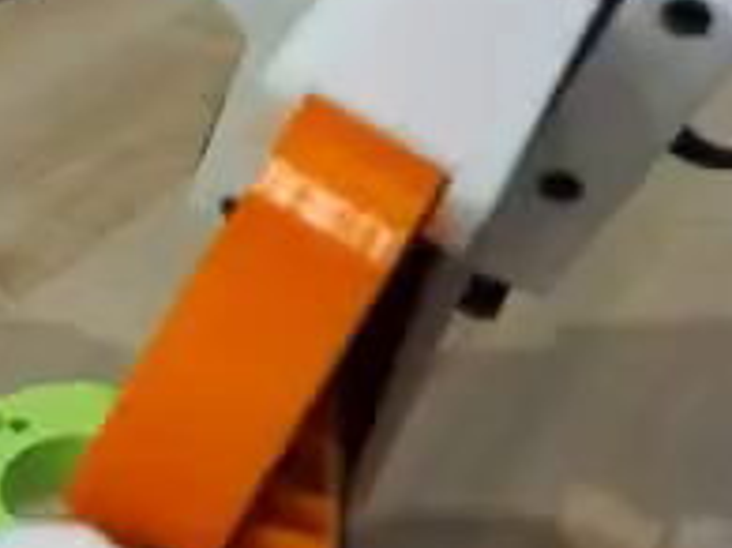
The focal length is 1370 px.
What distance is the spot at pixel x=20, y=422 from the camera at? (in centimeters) The estimated depth of the spot at pixel x=20, y=422 from the camera is 38.5 centimeters.
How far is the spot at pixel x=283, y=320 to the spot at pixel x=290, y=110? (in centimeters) In the real scene, the spot at pixel x=283, y=320 and the spot at pixel x=290, y=110 are separated by 2.7 centimeters, point to point.
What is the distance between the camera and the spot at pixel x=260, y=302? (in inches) Measured from the camera, the spot at pixel x=260, y=302 is 5.9 inches away.
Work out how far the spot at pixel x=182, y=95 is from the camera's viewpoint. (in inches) The estimated depth of the spot at pixel x=182, y=95 from the camera is 23.0 inches.
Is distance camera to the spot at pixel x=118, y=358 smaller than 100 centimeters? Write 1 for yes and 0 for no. 1
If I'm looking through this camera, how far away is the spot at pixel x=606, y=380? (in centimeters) In camera coordinates, the spot at pixel x=606, y=380 has a depth of 44.9 centimeters.
